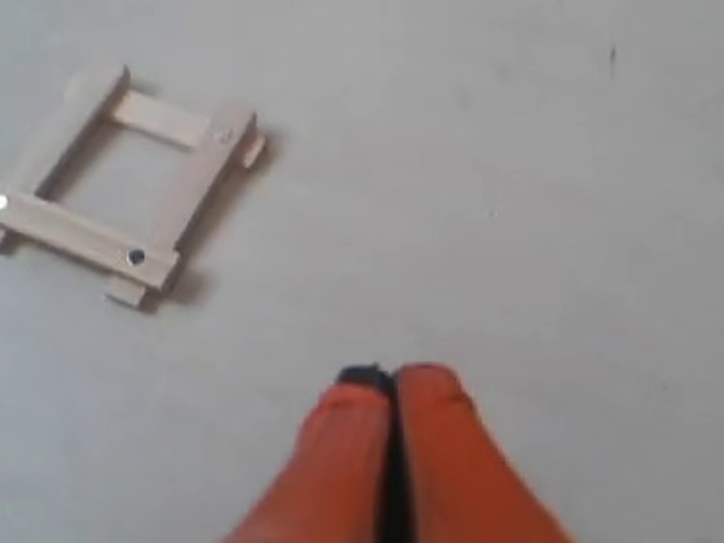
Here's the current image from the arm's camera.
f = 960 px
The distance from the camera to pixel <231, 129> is 467 mm.
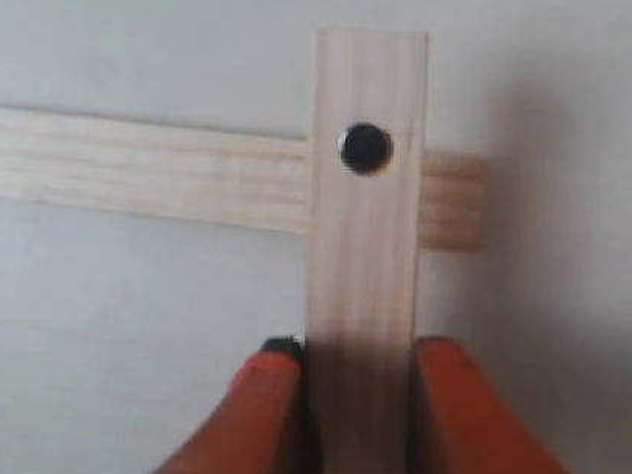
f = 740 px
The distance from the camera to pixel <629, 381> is 135 mm.
